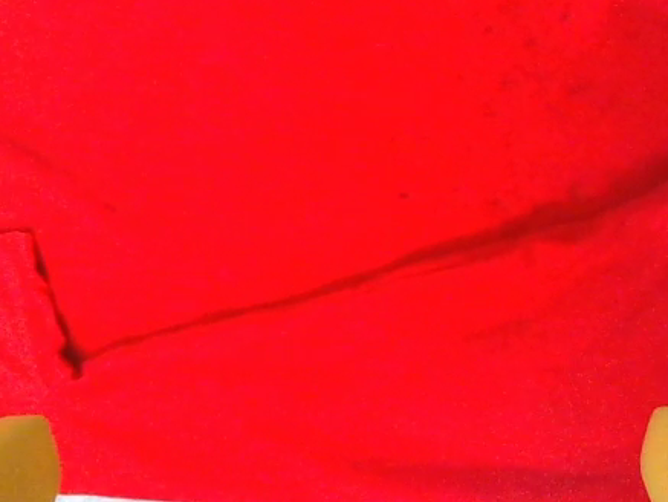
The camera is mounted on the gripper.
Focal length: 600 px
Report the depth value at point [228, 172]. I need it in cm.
Roughly 29.0 cm.
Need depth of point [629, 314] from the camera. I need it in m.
About 0.196 m from the camera.
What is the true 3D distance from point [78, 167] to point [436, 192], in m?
0.234 m
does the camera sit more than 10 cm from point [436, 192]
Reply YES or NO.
YES
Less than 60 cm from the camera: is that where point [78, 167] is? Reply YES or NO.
YES
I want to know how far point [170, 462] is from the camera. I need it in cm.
Point [170, 462] sits about 36.9 cm away.
